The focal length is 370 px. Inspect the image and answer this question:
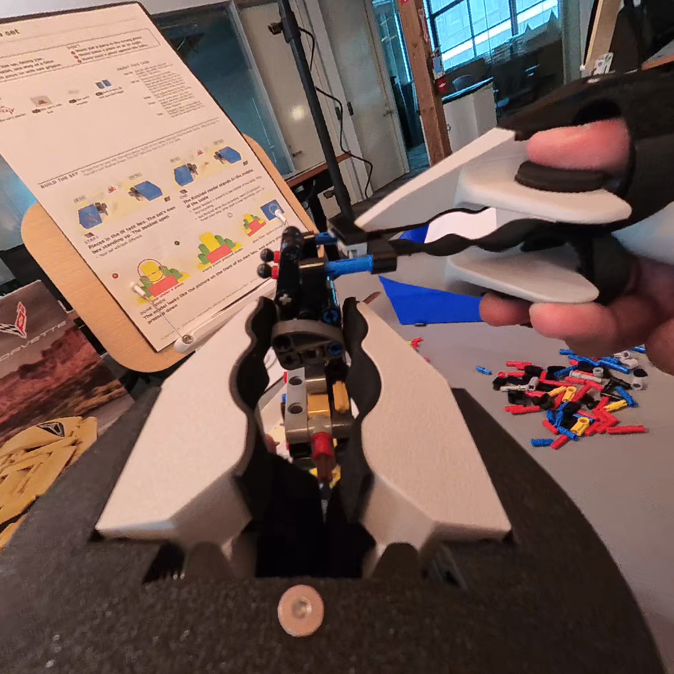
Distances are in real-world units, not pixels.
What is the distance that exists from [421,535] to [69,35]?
0.697m

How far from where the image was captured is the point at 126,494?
0.064 meters

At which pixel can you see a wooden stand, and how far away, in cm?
(48, 240), 40.1 cm

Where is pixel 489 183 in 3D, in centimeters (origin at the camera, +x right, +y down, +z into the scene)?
(5.1, -5.2, 13.6)

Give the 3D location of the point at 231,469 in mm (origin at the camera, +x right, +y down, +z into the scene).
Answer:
(-21, 26, 70)

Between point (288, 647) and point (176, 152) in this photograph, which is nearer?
point (288, 647)

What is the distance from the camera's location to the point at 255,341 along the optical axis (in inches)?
4.29

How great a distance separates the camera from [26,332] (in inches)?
12.49

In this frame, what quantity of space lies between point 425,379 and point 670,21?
4.703m

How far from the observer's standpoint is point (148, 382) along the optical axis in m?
2.162

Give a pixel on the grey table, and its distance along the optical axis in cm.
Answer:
[657,532], 24.1 cm

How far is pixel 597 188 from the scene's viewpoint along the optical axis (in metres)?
0.127

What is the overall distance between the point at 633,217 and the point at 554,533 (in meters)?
0.117

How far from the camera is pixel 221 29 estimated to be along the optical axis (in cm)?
389.9

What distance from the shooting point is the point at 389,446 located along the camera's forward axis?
0.079 m

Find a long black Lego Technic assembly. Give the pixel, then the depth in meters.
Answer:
(308, 367), 0.141 meters

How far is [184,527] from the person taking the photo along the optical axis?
0.060 meters

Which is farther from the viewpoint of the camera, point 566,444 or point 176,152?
point 176,152

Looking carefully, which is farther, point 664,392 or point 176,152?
point 176,152

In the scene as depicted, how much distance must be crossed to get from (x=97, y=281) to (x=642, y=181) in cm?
47.5
